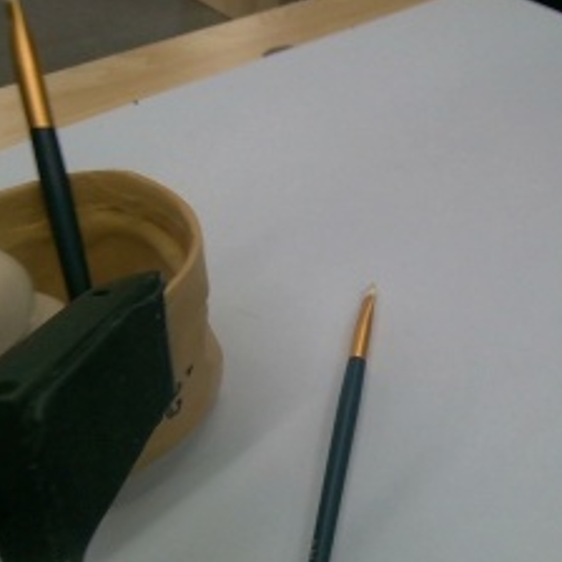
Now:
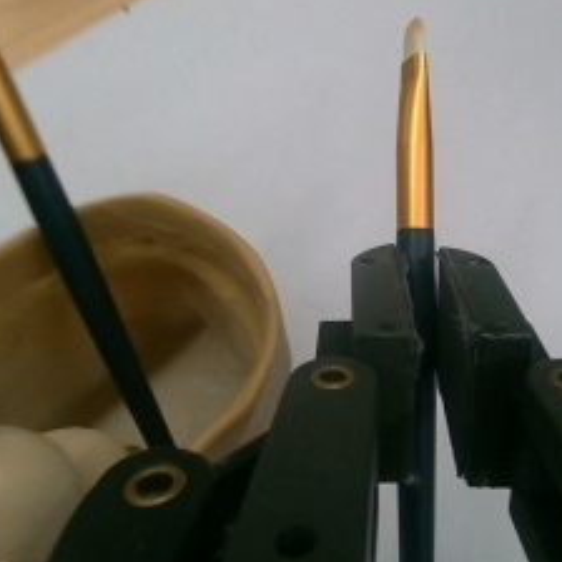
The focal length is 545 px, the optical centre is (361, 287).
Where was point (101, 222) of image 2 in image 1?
[84, 187]
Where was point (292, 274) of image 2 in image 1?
[235, 289]
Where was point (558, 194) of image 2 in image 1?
[464, 249]
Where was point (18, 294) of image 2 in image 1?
[13, 230]
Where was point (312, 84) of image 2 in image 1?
[274, 161]
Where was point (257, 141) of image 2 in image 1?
[223, 196]
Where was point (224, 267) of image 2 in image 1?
[170, 228]
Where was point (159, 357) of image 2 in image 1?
hidden
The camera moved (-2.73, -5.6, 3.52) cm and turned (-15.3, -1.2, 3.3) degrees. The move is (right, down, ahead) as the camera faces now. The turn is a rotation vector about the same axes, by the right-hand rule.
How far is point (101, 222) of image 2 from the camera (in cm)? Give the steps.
Match in image 1: (84, 187)
Lens distortion: small
Corrected for the turn = (84, 187) rotated by (15.3, 1.2, -3.3) degrees = (65, 45)
Shift in y = 45 - 222 = -177 px
Pixels from centre = 45 - 287 = -242 px
Depth = (focal length · move down - pixels from centre · move ahead) / shift = (545 · (-5.6) - (-242) · 3.52) / (-177) = (-3052 - (-851.84)) / (-177) = -2200.16 / (-177) = 12.4 cm
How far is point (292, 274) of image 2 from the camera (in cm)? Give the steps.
Match in image 1: (235, 289)
Lens distortion: small
Corrected for the turn = (235, 289) rotated by (15.3, 1.2, -3.3) degrees = (239, 148)
Shift in y = 148 - 274 = -126 px
Pixels from centre = 148 - 287 = -139 px
Depth = (focal length · move down - pixels from centre · move ahead) / shift = (545 · (-5.6) - (-139) · 3.52) / (-126) = (-3052 - (-489.28)) / (-126) = -2562.72 / (-126) = 20.3 cm
